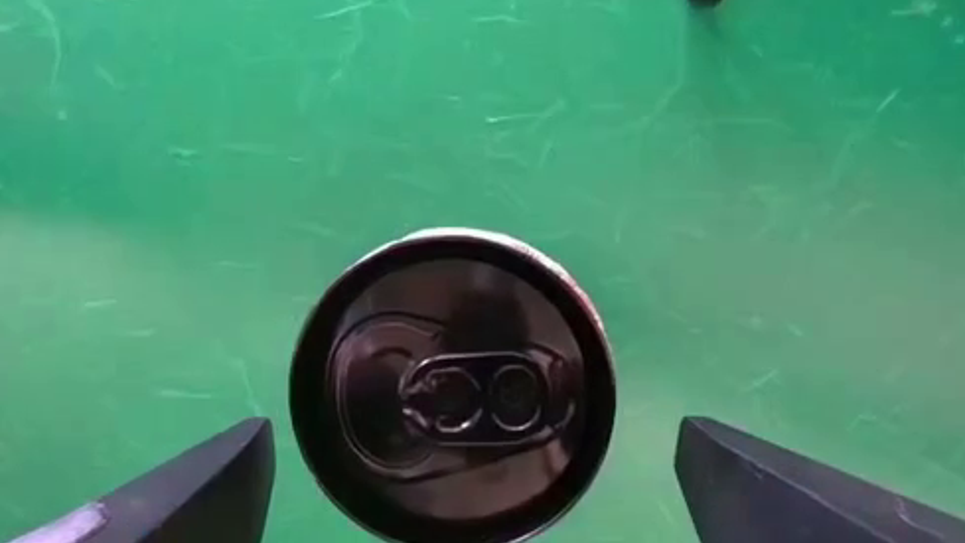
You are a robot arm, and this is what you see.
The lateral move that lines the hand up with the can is 0.007 m left.
